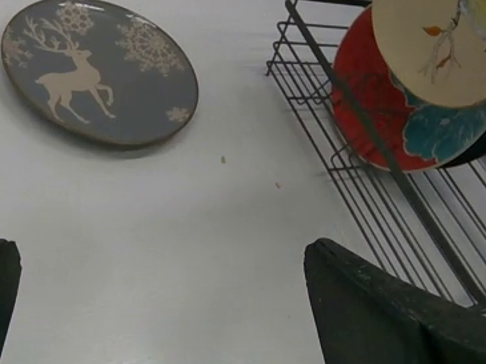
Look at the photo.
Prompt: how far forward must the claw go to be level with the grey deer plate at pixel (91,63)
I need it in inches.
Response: 14.8

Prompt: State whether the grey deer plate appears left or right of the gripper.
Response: left

